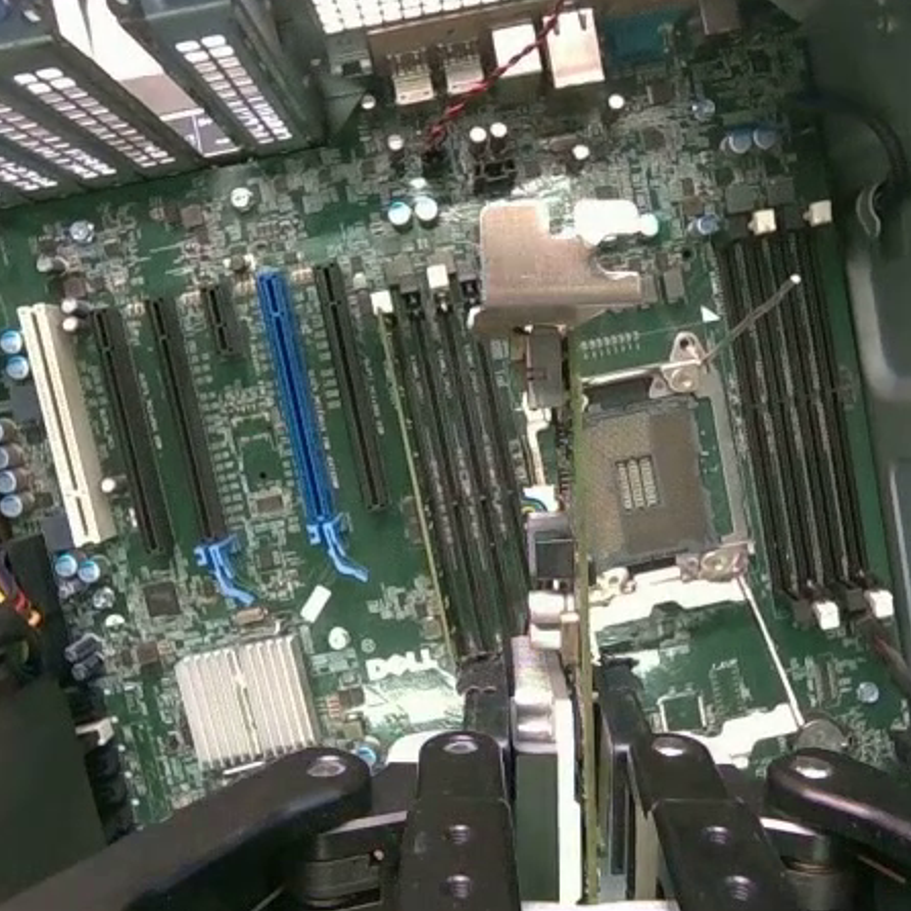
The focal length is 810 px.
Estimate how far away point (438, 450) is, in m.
0.293
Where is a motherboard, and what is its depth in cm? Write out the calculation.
Location: (282, 456)
Endpoints: (13, 522), (856, 375)
Span in the image = sqrt((856 - 13)^2 + (522 - 375)^2) = 856 px
True span ≈ 31.7 cm
Distance = focal length * true span / span in the image = 810 * 31.7 / 856 = 30.0 cm
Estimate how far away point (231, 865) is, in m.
0.088
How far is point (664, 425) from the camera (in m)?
0.297
